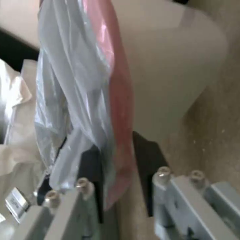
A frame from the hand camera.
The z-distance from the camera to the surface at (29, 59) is 758 millimeters.
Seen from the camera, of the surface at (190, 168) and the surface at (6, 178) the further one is the surface at (190, 168).
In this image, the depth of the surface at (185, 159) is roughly 555 millimeters.
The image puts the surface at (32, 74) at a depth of 717 millimeters.
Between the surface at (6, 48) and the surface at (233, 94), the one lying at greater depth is the surface at (6, 48).
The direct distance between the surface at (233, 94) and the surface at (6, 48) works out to 889 millimeters.
